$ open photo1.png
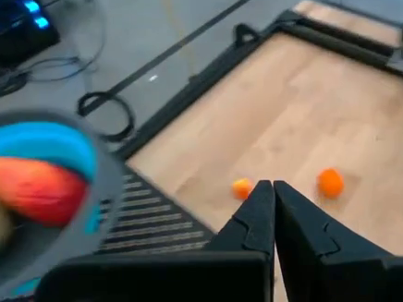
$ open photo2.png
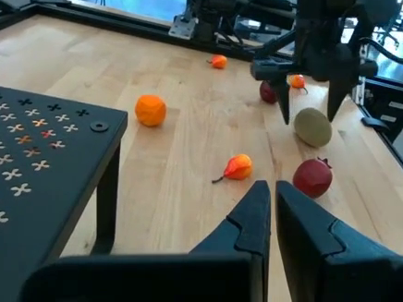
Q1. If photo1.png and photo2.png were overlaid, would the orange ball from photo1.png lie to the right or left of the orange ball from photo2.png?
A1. right

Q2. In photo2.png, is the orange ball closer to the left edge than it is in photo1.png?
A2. yes

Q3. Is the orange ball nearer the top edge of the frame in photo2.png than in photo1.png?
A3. yes

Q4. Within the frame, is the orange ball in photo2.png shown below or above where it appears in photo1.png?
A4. above

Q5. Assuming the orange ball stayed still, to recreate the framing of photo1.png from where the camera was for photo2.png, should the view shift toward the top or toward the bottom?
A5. toward the top

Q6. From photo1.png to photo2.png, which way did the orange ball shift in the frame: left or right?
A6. left

